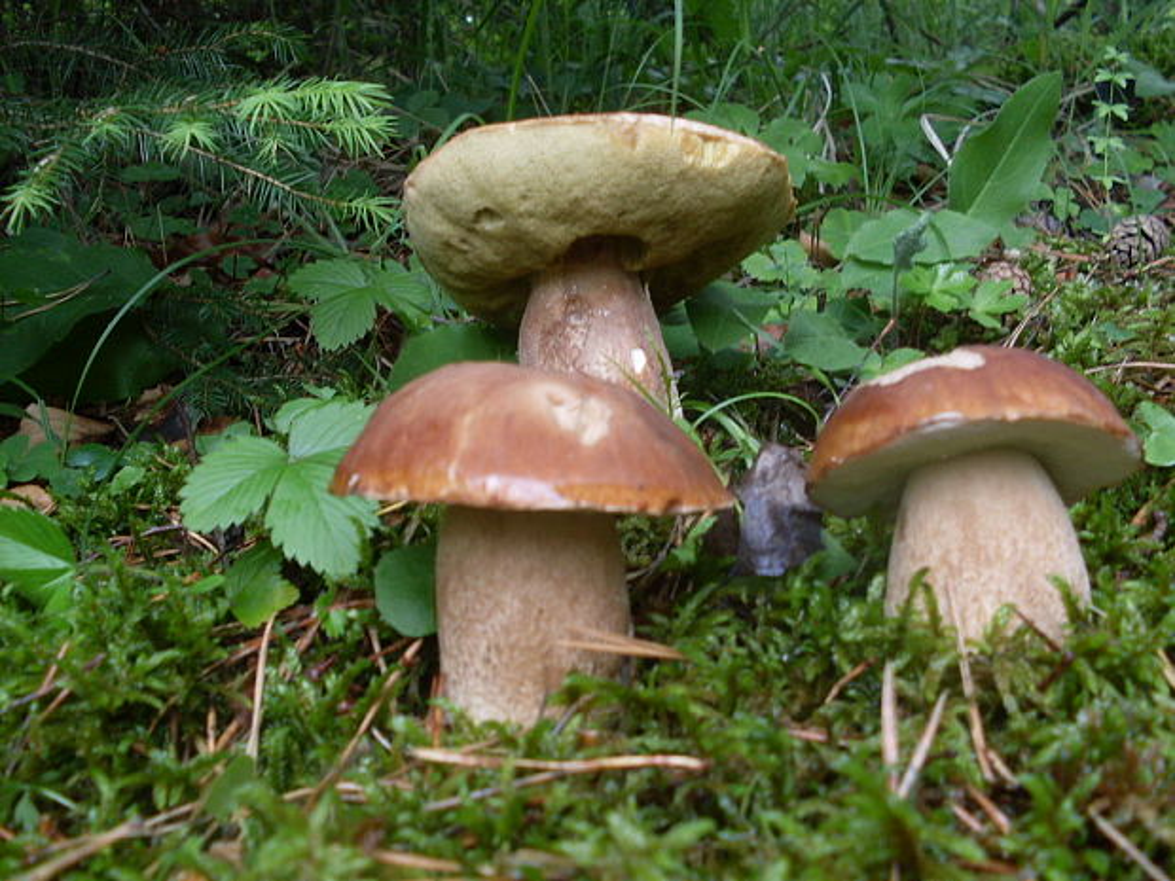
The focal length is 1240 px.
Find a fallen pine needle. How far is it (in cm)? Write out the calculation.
Position in the image: (563, 766)
Opposite edges: (412, 755), (707, 766)
Size in the image = √((707 − 412)² + (766 − 755)²) = 295 px
True size ≈ 7.2 cm
Depth = focal length × true size ÷ size in the image = 1240 × 7.2 ÷ 295 = 30.3 cm
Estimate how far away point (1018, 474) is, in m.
0.342
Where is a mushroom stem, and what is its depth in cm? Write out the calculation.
Position in the image: (524, 605)
Opposite edges: (470, 717), (569, 512)
Size in the image = √((569 − 470)² + (717 − 512)²) = 228 px
True size ≈ 6.0 cm
Depth = focal length × true size ÷ size in the image = 1240 × 6.0 ÷ 228 = 32.6 cm
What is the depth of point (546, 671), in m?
0.328
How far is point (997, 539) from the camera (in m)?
0.336
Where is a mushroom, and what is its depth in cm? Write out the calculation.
Position in the image: (525, 514)
Opposite edges: (518, 366), (529, 722)
Size in the image = √((529 − 518)² + (722 − 366)²) = 356 px
True size ≈ 9.0 cm
Depth = focal length × true size ÷ size in the image = 1240 × 9.0 ÷ 356 = 31.3 cm
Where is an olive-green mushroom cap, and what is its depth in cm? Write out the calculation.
Position in the image: (590, 197)
Opposite edges: (408, 216), (791, 190)
Size in the image = √((791 − 408)² + (216 − 190)²) = 384 px
True size ≈ 13.0 cm
Depth = focal length × true size ÷ size in the image = 1240 × 13.0 ÷ 384 = 42.0 cm
